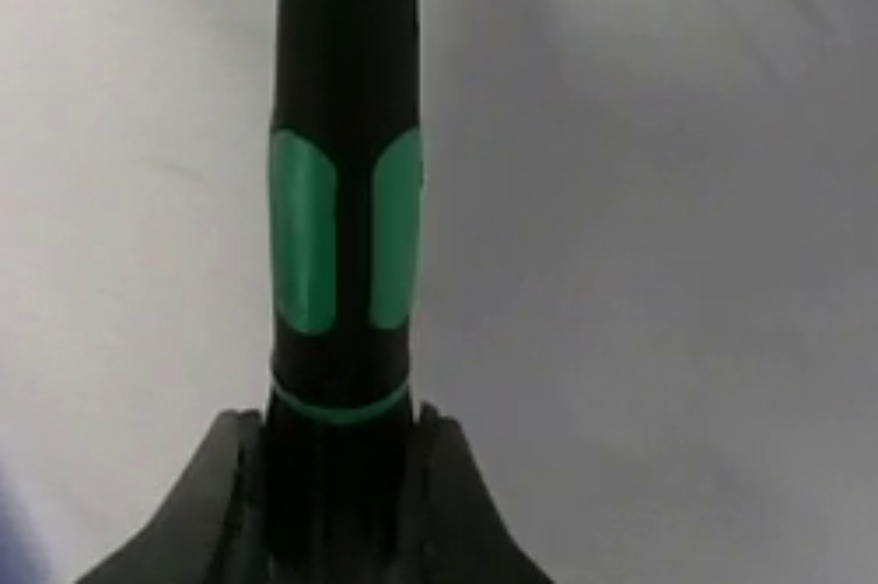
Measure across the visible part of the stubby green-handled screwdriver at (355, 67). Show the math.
Real size ≈ 1.1 cm
Edge pixels: (279, 66), (419, 69)
Apparent size = √((419 − 279)² + (69 − 66)²) = 140 px
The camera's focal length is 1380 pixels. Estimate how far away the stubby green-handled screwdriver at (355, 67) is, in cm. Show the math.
Distance from the camera = focal length × real size / apparent size = 1380 × 1.1 / 140 = 10.8 cm
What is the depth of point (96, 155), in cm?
17.1
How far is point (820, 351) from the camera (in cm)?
15.5
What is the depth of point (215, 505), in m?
0.11
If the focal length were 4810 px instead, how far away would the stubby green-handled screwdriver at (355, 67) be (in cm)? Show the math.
Distance from the camera = focal length × real size / apparent size = 4810 × 1.1 / 140 = 37.8 cm
